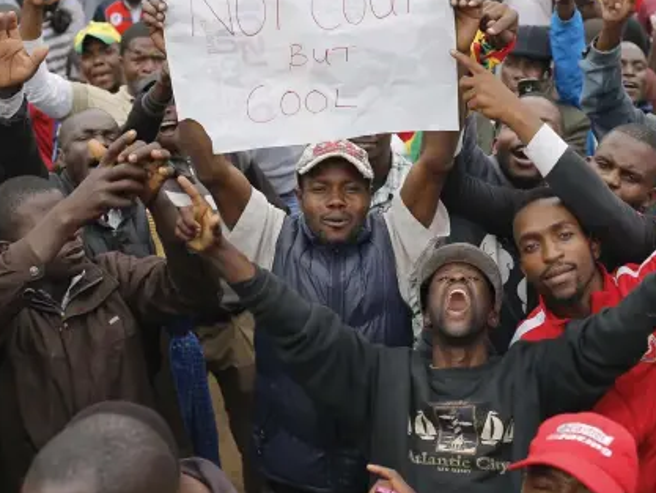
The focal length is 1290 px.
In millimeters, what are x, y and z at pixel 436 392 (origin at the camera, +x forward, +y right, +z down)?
(3265, 274, 369)

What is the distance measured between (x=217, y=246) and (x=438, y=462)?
2.50ft

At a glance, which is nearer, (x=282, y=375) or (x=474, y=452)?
(x=474, y=452)

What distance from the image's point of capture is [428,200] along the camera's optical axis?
149 inches

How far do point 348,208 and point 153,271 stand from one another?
586 millimetres

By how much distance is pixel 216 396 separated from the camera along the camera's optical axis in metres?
6.53

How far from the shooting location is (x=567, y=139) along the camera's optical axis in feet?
16.7

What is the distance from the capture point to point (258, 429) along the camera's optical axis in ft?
12.7

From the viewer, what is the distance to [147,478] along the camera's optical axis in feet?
7.39

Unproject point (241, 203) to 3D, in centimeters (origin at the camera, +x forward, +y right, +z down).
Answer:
(383, -26, -13)

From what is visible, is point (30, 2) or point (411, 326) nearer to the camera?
point (411, 326)

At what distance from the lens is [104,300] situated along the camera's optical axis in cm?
359

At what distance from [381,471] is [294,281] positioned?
90 cm

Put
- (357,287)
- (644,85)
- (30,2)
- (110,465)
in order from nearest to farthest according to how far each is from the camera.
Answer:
(110,465) < (357,287) < (30,2) < (644,85)

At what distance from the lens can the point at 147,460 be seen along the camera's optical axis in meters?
2.27

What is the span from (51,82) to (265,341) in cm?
212

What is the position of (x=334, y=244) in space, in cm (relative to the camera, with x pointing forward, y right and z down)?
(374, 2, 0)

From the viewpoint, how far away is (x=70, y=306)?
356 cm

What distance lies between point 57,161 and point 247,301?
2.09m

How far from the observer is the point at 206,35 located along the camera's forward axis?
12.1 feet

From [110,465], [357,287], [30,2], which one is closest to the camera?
[110,465]

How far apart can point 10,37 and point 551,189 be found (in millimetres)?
1688

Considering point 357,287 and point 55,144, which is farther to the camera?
point 55,144
